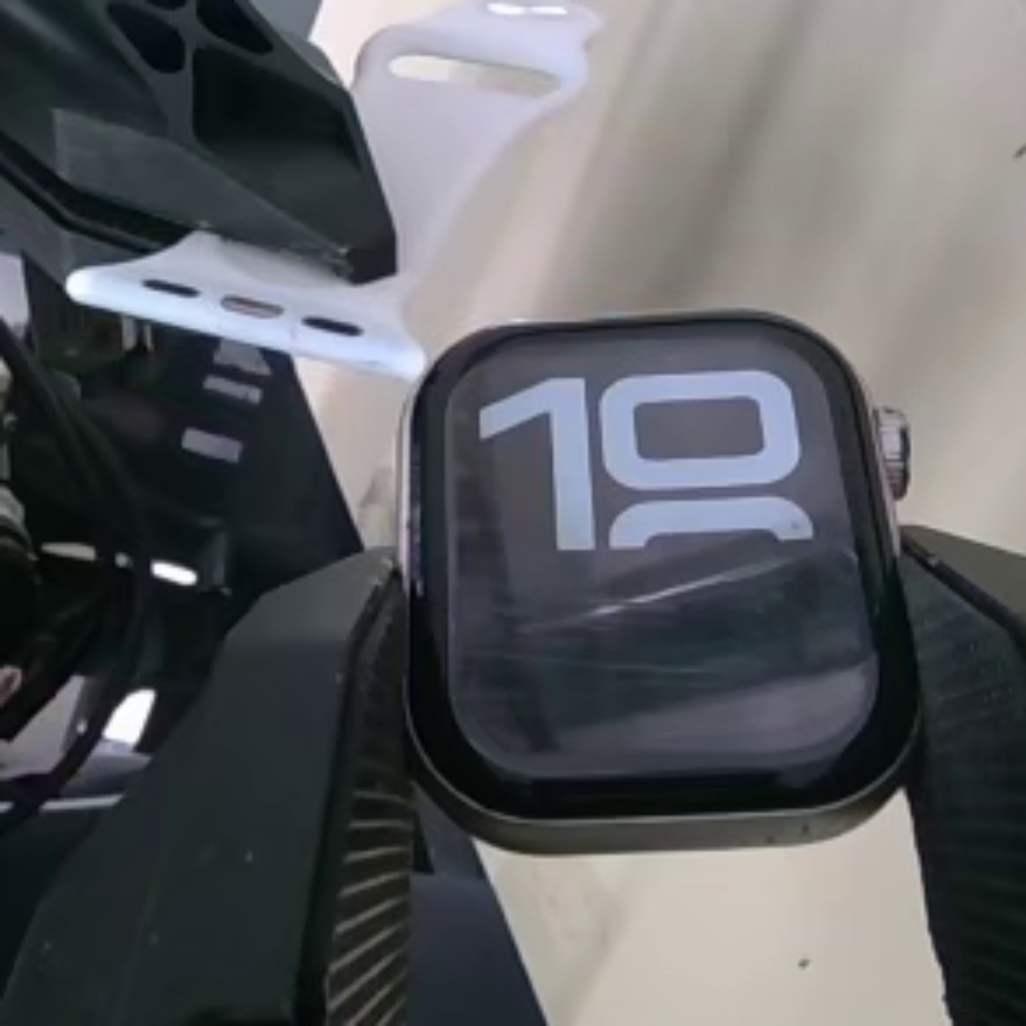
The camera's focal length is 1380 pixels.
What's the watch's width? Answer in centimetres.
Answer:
3 cm.
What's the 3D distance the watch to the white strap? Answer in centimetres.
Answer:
4 cm.
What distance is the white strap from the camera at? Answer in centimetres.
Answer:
11 cm.
